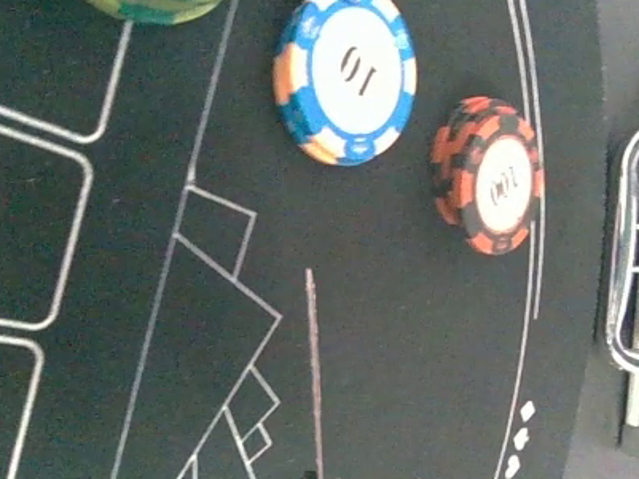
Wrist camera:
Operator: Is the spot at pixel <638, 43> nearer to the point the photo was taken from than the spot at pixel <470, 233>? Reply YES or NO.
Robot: NO
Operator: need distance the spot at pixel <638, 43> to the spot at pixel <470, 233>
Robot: ~14.5cm
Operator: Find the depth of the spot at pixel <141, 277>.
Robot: ~12.4cm
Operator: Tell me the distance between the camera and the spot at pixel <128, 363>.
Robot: ~12.4cm
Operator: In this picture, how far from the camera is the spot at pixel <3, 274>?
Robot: ~10.7cm
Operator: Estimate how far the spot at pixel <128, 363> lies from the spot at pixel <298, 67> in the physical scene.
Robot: ~7.3cm
